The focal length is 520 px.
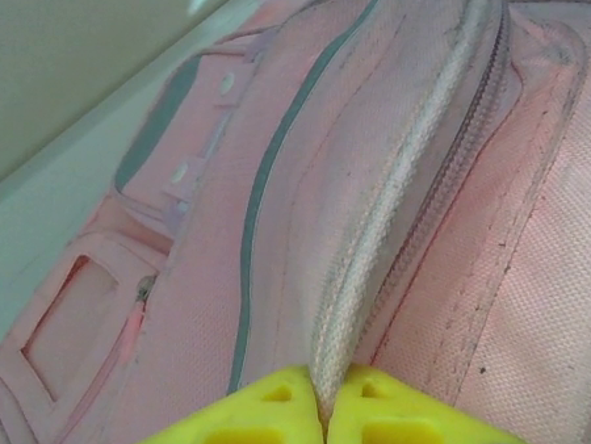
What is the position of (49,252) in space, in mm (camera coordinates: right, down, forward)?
(-196, 24, 420)

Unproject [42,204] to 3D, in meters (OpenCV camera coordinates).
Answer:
(-0.212, -0.015, 0.440)

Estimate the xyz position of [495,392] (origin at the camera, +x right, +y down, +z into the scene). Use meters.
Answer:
(0.035, 0.030, 0.090)

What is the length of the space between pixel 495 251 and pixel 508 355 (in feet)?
0.063

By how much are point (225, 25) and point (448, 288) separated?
1.402 feet

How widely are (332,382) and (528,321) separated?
3.8cm

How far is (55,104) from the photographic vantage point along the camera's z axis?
463mm

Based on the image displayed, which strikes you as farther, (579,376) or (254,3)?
(254,3)

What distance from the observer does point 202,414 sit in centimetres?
7.5

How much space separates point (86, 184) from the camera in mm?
435

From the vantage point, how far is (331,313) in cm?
8.6

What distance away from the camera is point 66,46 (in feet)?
1.414

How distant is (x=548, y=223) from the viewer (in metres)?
0.096

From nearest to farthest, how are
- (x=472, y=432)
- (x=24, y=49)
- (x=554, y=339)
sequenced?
(x=472, y=432) < (x=554, y=339) < (x=24, y=49)

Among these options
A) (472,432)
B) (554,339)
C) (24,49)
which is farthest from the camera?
(24,49)

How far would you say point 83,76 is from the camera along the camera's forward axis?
46.0 centimetres

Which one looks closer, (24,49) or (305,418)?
(305,418)

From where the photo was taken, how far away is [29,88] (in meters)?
0.439

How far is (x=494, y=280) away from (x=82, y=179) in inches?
16.03

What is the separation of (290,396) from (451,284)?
3.8 centimetres

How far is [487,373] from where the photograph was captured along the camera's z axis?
0.091m

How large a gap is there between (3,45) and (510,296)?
1.419ft
